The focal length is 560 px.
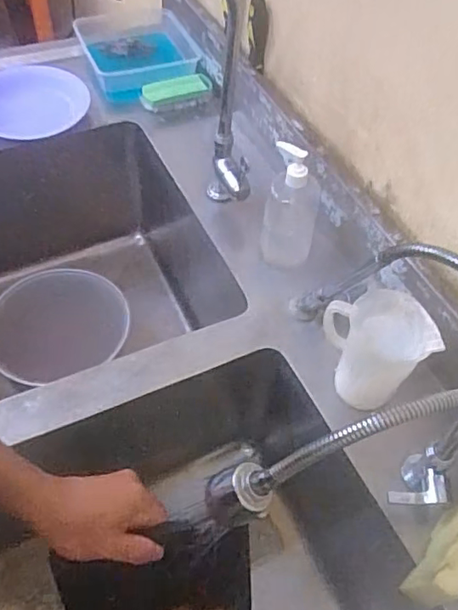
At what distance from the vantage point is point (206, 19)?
989 mm

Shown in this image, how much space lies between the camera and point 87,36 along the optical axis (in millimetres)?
1168

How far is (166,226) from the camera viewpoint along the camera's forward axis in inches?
48.95

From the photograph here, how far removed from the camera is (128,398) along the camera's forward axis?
0.683 metres

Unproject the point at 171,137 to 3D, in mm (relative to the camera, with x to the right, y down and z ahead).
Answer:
(-105, -310, 1029)

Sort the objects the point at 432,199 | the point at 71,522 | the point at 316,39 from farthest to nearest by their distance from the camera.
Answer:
the point at 316,39 > the point at 432,199 > the point at 71,522

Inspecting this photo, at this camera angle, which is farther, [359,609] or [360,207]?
[359,609]

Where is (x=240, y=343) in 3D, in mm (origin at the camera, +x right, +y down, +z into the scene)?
(15, 49, 731)

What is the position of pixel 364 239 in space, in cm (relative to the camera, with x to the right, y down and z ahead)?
(18.1, -8.8, 74.5)

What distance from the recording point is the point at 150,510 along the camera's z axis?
0.523m

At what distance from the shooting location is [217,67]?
40.44 inches

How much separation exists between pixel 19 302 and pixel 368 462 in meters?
0.613

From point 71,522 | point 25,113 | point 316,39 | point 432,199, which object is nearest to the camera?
point 71,522

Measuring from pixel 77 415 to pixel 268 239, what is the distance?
1.159 feet

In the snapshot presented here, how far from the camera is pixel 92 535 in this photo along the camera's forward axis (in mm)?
498

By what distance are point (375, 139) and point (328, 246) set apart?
15.2 cm

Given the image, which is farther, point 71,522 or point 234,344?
point 234,344

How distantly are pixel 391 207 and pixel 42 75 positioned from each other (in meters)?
0.694

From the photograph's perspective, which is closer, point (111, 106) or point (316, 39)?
point (316, 39)

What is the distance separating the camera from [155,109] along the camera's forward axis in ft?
3.375

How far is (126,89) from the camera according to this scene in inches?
40.58

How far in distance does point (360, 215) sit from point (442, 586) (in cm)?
43.7

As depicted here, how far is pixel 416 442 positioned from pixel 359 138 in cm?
39.4
